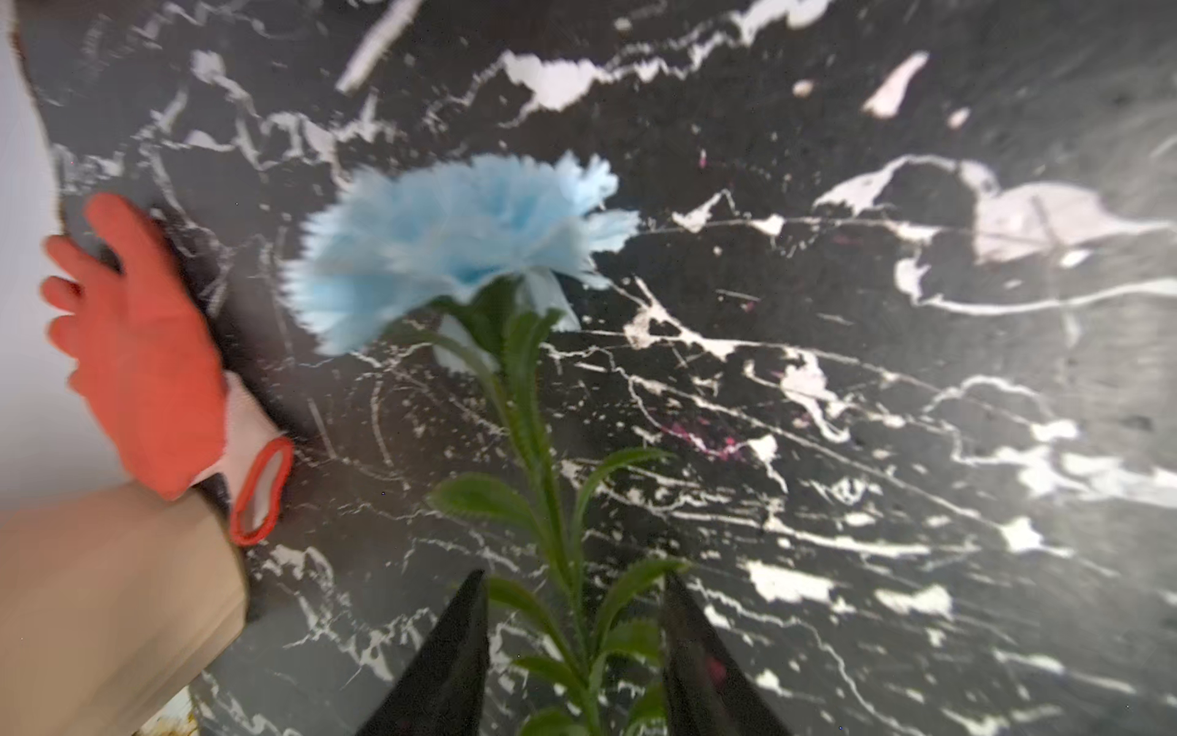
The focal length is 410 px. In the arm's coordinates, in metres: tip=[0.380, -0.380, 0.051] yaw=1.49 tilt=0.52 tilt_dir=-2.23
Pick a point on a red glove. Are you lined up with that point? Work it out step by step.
Red glove: at (178, 412)
Where the gripper would land: (625, 515)
Error right in the picture ≈ -0.217 m
Error up in the picture ≈ 0.008 m
Picture right, in the arm's axes = (cos(yaw), sin(yaw)) = (cos(1.49), sin(1.49)) = (0.081, 0.997)
Picture up, in the arm's axes = (-sin(yaw), cos(yaw)) = (-0.997, 0.081)
Move = error right · picture right + error up · picture up = -0.217 · (0.081, 0.997) + 0.008 · (-0.997, 0.081) = (-0.026, -0.216) m
New position = tip + move = (0.380, -0.380) + (-0.026, -0.216) = (0.354, -0.596) m
Distance to move = √((-0.026)² + (-0.216)²) = 0.218 m
Lined up (within 0.02 m)? 0.218 ≥ 0.02, so no
